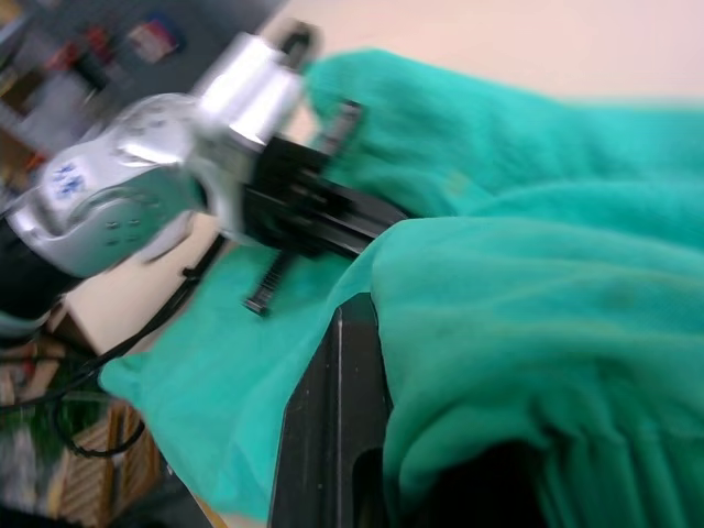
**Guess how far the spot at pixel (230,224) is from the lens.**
0.205 m

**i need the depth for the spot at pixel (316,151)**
0.178 m

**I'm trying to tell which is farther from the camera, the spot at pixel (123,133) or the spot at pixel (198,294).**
the spot at pixel (198,294)

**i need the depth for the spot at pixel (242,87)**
0.146 m

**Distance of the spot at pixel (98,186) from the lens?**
0.215 m

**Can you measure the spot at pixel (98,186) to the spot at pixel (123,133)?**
0.032 m

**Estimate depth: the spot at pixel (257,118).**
0.148 m

